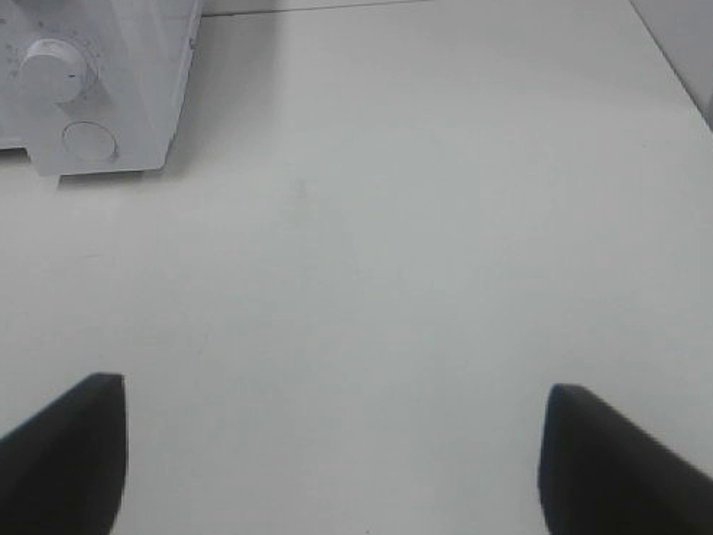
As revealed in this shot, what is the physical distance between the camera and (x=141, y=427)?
1.324 ft

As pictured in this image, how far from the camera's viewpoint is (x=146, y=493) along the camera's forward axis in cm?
37.8

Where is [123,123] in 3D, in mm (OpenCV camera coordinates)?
(-161, -100, 496)

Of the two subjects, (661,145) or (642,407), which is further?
(661,145)

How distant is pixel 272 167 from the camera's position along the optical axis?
549 mm

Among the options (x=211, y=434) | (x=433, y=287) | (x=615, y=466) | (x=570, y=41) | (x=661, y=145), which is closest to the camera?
(x=615, y=466)

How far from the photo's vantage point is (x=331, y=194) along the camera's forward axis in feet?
1.720

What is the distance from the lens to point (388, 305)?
0.453 m

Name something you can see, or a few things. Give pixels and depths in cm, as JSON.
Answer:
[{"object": "microwave", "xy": [97, 22], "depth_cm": 43.8}]

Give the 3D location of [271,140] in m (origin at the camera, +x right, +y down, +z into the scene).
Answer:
(-0.068, -0.101, 0.570)

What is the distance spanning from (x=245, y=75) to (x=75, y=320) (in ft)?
0.922

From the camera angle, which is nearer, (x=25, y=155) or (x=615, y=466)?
(x=615, y=466)

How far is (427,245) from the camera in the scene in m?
0.486

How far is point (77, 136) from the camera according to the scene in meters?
0.501

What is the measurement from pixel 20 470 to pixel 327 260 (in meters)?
0.399

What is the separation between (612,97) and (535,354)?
0.269 metres

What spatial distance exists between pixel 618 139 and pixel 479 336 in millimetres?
220

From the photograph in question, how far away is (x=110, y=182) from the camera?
1.786ft
